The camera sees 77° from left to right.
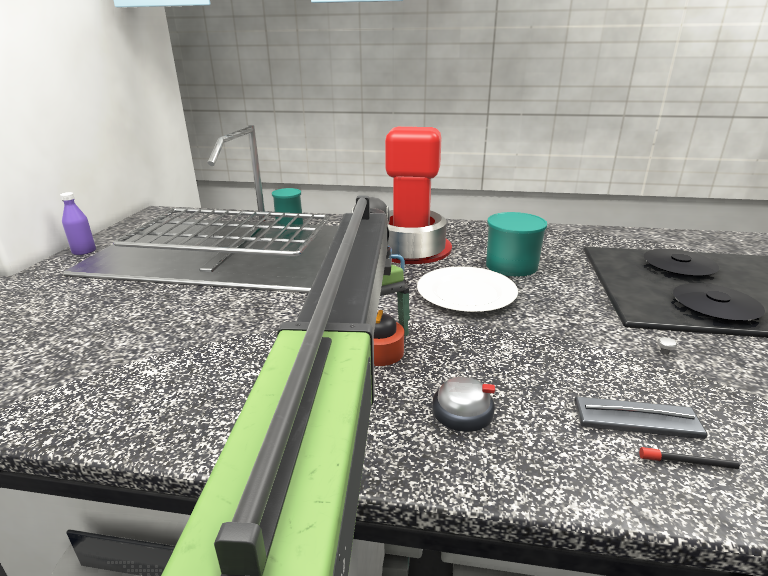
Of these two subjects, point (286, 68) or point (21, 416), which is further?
point (286, 68)

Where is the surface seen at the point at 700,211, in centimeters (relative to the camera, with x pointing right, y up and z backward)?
(153.8, 37.2, -236.6)

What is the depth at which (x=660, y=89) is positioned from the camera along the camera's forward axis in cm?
212.1

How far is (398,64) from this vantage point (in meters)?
2.25

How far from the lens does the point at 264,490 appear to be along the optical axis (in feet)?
0.92

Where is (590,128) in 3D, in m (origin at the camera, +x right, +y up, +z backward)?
(0.948, 0.732, -2.235)

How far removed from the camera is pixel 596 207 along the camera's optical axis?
2437mm

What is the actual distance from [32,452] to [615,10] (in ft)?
7.96

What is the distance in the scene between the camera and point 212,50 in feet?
7.72

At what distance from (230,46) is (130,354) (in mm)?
1839

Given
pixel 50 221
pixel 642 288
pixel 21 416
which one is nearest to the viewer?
pixel 21 416

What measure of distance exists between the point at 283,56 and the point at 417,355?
1.87 metres

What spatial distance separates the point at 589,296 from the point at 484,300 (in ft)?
0.92

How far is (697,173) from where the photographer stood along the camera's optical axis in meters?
2.25

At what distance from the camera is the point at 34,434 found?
83.2 cm

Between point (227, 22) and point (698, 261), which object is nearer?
point (698, 261)

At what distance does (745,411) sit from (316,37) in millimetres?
2176

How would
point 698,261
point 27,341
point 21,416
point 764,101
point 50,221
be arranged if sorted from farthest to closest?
point 764,101 > point 50,221 > point 698,261 > point 27,341 > point 21,416

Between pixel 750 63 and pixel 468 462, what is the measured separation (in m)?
2.23

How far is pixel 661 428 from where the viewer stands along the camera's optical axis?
81.2cm

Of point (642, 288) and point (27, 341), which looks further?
point (642, 288)

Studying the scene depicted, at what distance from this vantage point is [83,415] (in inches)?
34.42

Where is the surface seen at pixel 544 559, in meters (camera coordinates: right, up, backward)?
(0.230, -0.389, -0.698)
